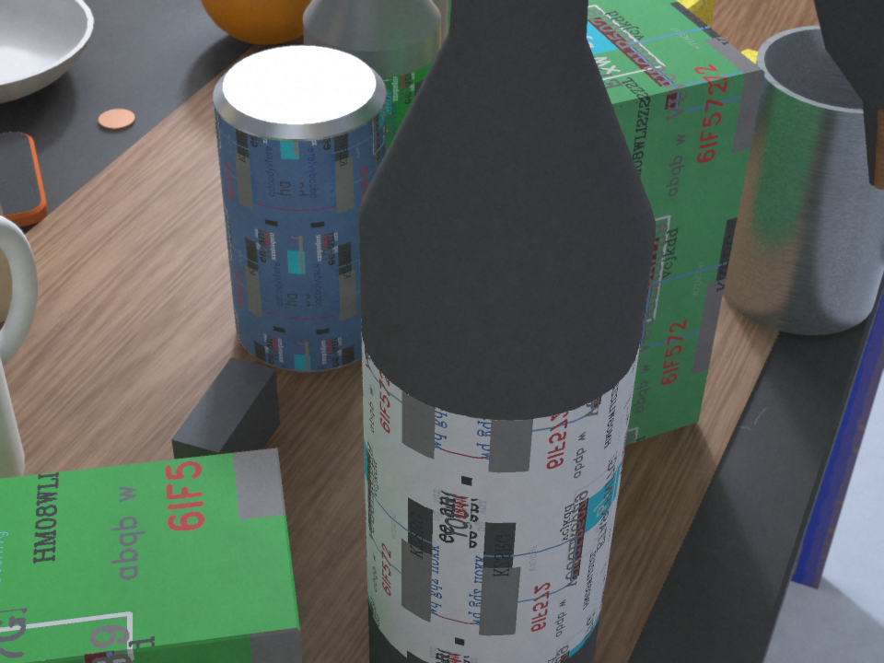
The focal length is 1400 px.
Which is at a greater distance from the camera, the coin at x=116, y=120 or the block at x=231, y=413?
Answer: That would be the coin.
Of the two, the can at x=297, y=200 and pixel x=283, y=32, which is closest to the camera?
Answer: The closer one is the can at x=297, y=200.
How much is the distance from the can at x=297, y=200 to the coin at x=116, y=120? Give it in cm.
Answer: About 24.9 cm, straight-line.
